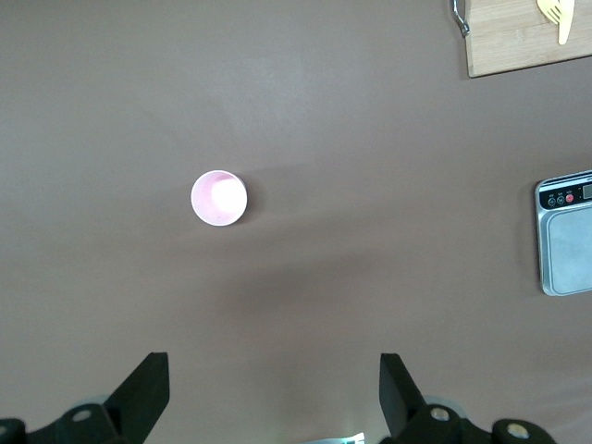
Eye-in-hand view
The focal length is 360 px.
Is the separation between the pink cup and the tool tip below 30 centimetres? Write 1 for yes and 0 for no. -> 0
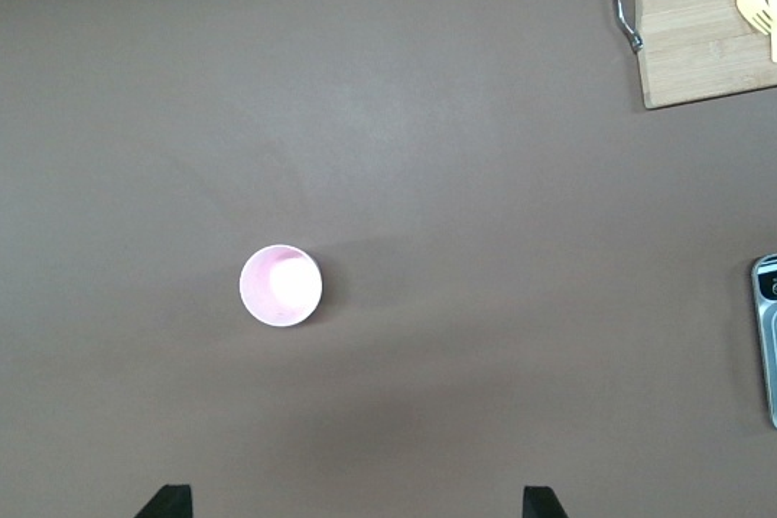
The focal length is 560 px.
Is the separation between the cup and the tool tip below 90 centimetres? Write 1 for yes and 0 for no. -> 1
